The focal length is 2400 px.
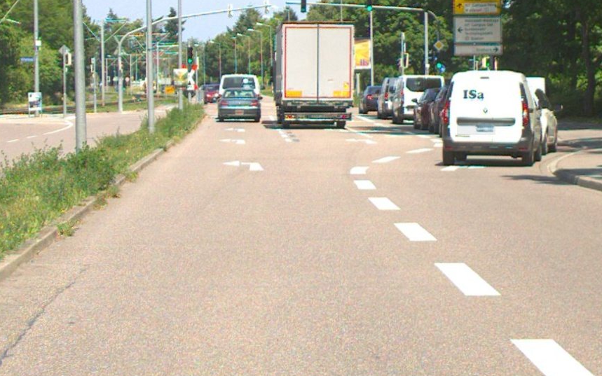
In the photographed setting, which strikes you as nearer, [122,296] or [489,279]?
[122,296]

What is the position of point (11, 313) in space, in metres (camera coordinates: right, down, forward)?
(-1.92, 0.83, 15.94)

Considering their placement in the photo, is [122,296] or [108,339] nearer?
[108,339]

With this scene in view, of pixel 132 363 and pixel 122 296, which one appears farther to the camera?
pixel 122 296

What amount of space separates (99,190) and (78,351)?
16413 mm

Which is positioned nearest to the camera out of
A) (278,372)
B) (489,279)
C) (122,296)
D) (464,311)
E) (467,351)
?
(278,372)

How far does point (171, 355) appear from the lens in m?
13.7

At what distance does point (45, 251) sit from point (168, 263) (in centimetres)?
121

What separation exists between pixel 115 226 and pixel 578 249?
18.7ft

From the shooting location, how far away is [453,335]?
1483cm

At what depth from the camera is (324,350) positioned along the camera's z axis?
14.0m

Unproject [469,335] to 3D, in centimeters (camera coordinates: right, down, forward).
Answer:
(104, 90, 1479)

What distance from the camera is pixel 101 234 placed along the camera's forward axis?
2443 cm

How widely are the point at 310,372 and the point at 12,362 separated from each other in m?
1.68

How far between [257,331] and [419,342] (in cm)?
112

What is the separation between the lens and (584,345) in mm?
14395

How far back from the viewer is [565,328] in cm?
1534

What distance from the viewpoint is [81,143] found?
36.4m

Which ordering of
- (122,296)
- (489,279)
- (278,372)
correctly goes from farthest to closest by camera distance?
(489,279)
(122,296)
(278,372)

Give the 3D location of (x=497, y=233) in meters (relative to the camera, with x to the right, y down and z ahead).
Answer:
(2.05, 0.47, 25.08)

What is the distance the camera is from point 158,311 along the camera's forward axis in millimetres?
16210

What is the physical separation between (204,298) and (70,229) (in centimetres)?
697

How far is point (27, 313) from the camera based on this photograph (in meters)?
16.0
